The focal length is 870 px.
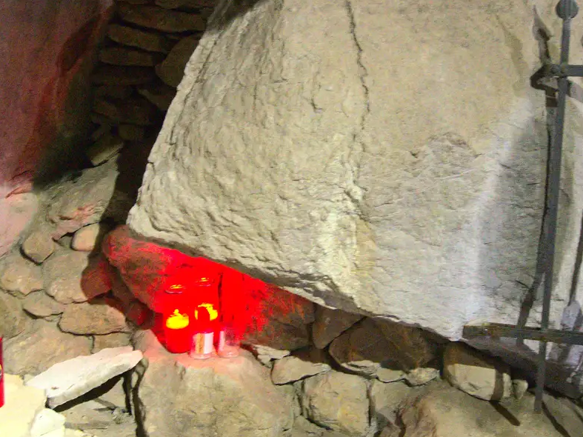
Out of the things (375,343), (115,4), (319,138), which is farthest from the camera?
(115,4)

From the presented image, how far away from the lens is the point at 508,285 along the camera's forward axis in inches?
121

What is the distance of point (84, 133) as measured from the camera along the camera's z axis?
4575 mm

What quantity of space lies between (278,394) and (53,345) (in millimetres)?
1127

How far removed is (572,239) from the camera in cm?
308

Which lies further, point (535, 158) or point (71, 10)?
point (71, 10)

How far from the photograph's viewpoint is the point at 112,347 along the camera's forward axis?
4211mm

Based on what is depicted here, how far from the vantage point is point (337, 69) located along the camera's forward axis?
9.83 feet

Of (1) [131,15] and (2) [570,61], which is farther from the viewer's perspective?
(1) [131,15]

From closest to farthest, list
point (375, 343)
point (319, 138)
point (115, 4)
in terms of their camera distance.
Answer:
1. point (319, 138)
2. point (375, 343)
3. point (115, 4)

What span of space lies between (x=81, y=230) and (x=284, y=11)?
1.71 m

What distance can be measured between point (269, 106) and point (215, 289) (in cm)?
122

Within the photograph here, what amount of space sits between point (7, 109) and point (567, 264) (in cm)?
255

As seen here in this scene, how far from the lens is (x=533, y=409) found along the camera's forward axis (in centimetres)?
335

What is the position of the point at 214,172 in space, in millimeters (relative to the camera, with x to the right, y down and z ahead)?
(-269, -160, 3092)

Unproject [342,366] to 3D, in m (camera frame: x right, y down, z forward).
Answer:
(0.22, 0.64, 3.79)

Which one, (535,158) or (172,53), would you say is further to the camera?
(172,53)

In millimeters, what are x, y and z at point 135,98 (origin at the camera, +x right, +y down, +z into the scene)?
(-786, -611, 4483)

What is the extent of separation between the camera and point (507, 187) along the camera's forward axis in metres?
2.96

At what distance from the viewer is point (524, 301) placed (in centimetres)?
310

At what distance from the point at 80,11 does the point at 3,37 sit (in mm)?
469

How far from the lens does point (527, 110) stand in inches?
116

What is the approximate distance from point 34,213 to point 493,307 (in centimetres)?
240
